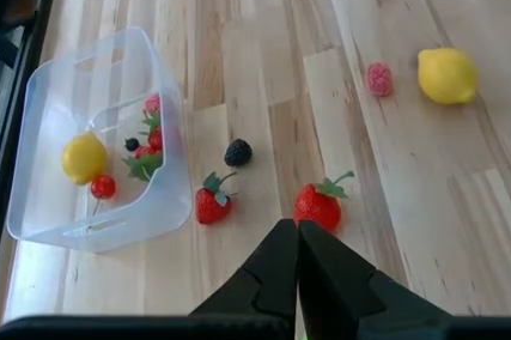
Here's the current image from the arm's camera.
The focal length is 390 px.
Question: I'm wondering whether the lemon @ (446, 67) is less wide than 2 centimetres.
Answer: No

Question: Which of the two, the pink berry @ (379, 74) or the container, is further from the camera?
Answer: The container

